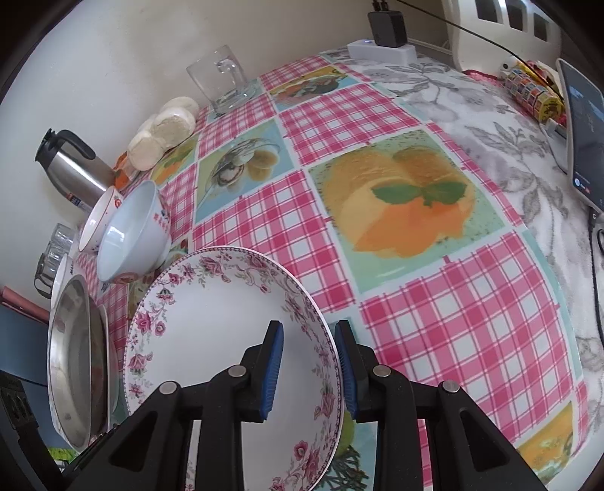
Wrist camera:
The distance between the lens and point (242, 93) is 30.0 centimeters.
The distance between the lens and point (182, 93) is 36.3 centimeters.
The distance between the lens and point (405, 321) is 11.5 centimeters.
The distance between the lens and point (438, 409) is 5.5 centimeters.
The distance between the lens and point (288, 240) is 16.0 centimeters.
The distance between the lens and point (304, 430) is 9.9 centimeters.
